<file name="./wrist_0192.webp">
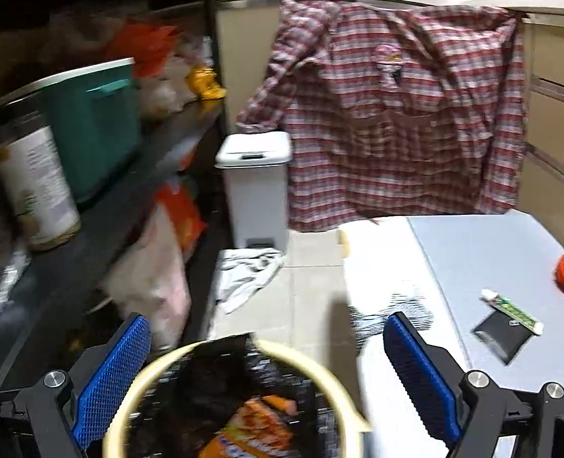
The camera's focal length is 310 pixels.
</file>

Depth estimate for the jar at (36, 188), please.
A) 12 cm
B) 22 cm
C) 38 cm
B)
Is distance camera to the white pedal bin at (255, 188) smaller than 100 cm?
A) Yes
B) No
A)
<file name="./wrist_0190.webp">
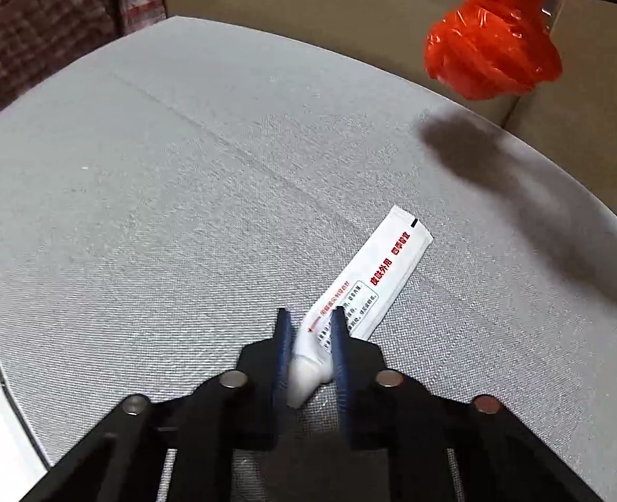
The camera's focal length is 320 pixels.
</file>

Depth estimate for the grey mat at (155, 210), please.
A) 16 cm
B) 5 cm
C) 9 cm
A)
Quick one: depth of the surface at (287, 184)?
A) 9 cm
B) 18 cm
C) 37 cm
B)
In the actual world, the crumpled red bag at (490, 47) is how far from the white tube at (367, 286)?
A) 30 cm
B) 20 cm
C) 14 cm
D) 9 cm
C)
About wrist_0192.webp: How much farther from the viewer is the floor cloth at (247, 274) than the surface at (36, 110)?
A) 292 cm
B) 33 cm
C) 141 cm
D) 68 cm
D)
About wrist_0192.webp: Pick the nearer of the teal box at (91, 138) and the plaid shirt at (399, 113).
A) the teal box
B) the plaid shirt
A)
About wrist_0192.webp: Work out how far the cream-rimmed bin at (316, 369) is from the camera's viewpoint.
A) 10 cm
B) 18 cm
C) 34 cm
C)
